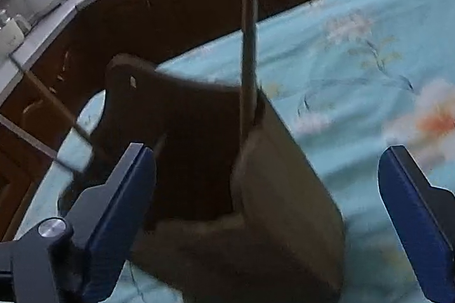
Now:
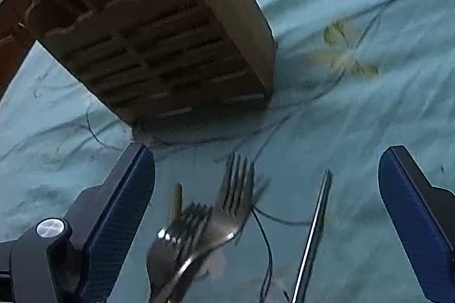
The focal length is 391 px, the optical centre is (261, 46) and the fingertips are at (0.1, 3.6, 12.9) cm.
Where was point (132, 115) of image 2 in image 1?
[184, 290]
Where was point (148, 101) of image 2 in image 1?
[202, 286]
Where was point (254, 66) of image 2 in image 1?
[327, 276]
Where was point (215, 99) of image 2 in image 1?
[277, 294]
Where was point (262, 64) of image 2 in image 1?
[331, 265]
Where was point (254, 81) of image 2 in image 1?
[322, 284]
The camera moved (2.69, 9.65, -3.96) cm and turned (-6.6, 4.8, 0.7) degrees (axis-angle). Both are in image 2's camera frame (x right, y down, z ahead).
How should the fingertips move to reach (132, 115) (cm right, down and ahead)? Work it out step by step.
Match in image 1: (184, 290)
Lens distortion: too large to triangulate
Depth ≈ 29.6 cm
Right of the camera ≈ -10.3 cm
Down from the camera ≈ 5.5 cm
Offset = (right, down, depth) - fingertips = (-10.3, 5.5, 29.6) - (0.1, 3.6, 12.9) = (-10.4, 1.9, 16.7) cm
Between the fingers? no
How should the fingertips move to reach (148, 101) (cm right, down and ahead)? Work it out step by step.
Match in image 1: (202, 286)
Lens distortion: too large to triangulate
Depth ≈ 28.1 cm
Right of the camera ≈ -8.5 cm
Down from the camera ≈ 4.1 cm
Offset = (right, down, depth) - fingertips = (-8.5, 4.1, 28.1) - (0.1, 3.6, 12.9) = (-8.6, 0.5, 15.2) cm
Between the fingers? no
